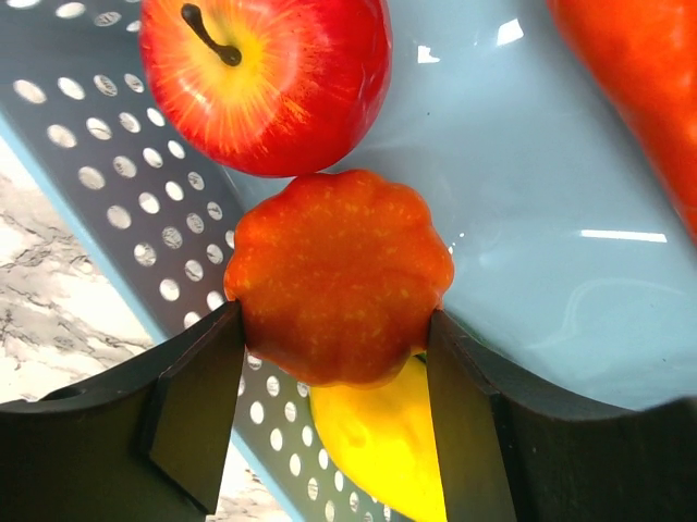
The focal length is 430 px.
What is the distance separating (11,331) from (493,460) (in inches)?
12.93

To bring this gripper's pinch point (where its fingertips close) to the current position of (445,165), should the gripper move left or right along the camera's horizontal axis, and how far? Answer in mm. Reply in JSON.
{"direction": "right", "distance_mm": 47}

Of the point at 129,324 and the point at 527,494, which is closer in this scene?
the point at 527,494

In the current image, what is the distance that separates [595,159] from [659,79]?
0.158 ft

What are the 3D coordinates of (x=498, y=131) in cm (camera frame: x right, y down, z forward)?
(6.0, -5.5, 17.3)

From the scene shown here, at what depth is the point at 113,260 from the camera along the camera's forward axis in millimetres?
136

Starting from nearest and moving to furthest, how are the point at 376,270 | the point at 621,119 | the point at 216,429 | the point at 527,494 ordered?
1. the point at 527,494
2. the point at 216,429
3. the point at 376,270
4. the point at 621,119

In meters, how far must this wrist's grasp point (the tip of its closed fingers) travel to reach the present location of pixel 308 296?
0.019

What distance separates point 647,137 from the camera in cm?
14.2

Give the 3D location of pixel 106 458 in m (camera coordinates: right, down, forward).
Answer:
(-0.036, 0.028, 0.062)

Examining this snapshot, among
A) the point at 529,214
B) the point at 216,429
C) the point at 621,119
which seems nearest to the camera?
the point at 216,429

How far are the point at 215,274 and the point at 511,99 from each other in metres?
0.138

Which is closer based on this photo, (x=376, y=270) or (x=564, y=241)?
(x=376, y=270)

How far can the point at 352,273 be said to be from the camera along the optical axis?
13.5 cm

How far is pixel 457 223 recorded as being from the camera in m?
0.193

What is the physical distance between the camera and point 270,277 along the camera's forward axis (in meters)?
0.136

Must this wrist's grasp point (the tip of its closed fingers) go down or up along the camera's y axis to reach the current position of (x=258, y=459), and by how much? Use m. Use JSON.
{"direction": "down", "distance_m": 0.055}

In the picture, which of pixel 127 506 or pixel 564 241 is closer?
pixel 127 506

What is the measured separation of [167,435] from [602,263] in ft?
0.606

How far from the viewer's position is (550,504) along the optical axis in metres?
0.060

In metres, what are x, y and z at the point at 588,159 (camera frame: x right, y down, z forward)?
(0.096, -0.043, 0.171)

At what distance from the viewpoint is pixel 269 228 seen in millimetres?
141

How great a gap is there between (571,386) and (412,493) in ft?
0.337

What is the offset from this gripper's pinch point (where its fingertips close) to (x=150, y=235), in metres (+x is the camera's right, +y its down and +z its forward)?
(-0.065, -0.030, 0.002)

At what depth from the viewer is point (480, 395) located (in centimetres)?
8.2

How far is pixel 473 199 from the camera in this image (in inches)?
7.36

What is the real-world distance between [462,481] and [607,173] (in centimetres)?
14.0
